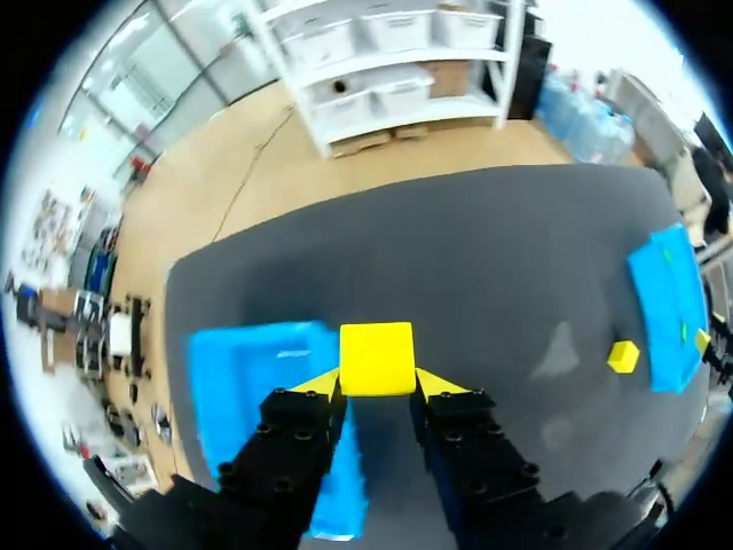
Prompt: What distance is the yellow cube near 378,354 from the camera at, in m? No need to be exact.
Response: 0.10 meters

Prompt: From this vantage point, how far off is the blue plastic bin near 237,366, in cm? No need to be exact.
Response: 26 centimeters

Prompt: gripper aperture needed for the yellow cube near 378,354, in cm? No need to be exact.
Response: 3 centimeters

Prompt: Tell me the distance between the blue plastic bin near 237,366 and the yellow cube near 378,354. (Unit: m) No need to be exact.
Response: 0.26 meters

